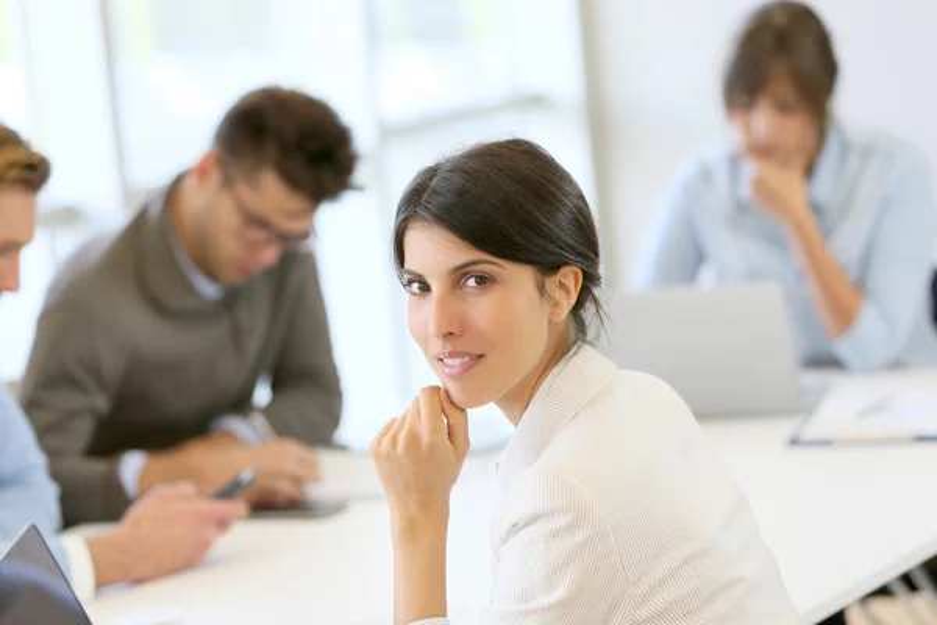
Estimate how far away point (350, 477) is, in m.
4.271
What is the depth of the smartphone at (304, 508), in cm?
405.4
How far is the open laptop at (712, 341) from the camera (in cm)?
462.6
